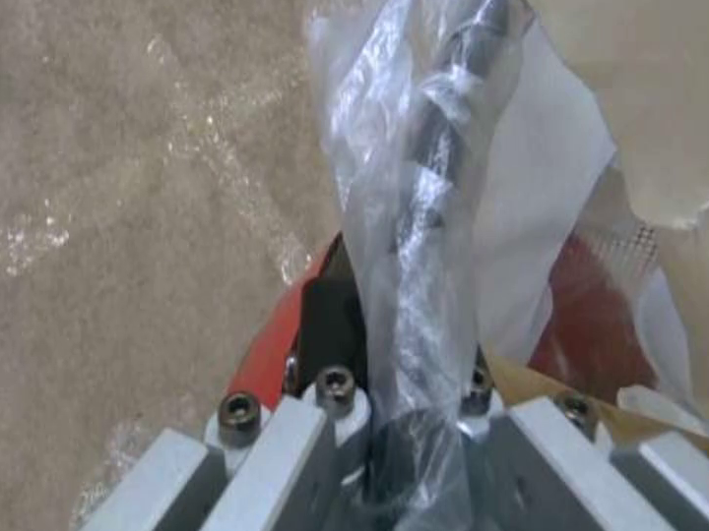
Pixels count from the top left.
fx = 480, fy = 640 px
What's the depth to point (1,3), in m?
~0.51 m
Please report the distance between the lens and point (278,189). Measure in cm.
~55 cm
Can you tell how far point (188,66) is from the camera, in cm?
~57 cm
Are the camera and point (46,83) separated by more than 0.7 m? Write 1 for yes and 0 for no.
0
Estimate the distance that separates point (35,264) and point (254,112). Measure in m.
~0.27 m
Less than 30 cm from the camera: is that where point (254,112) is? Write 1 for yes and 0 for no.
0
